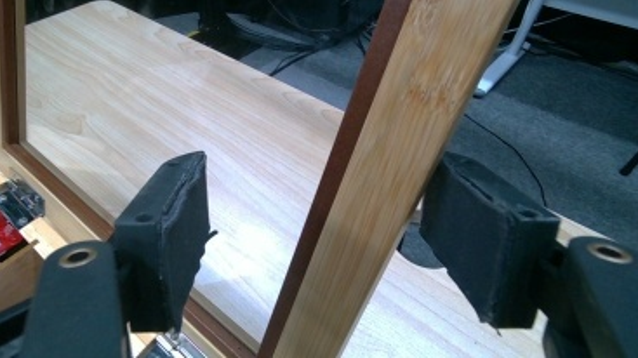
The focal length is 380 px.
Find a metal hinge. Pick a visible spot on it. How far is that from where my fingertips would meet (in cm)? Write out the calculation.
Where the fingertips would meet: at (312, 178), depth ≈ 11.2 cm
Metal hinge: at (18, 202), depth ≈ 20.5 cm
Forward = object depth − fingertip depth = 20.5 − 11.2 = 9.3 cm
Right of the fingertips ≈ -15.3 cm
Down from the fingertips ≈ 2.0 cm
Distance = √(forward² + right² + down²) = √(9.3² + (-15.3)² + 2.0²) = 18.0 cm
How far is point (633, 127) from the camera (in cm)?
132.5
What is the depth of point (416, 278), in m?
0.253
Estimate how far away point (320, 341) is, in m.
0.103
